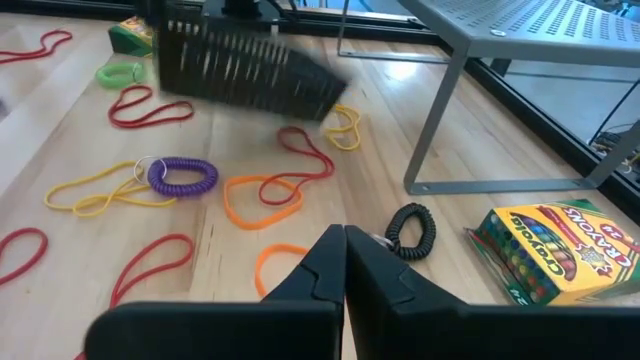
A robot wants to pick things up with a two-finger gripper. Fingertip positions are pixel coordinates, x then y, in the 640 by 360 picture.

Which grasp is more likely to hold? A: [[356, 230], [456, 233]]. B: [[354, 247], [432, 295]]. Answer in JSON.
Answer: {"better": "A", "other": "misses"}

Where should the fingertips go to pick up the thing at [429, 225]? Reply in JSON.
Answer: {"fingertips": [[373, 213], [451, 255]]}

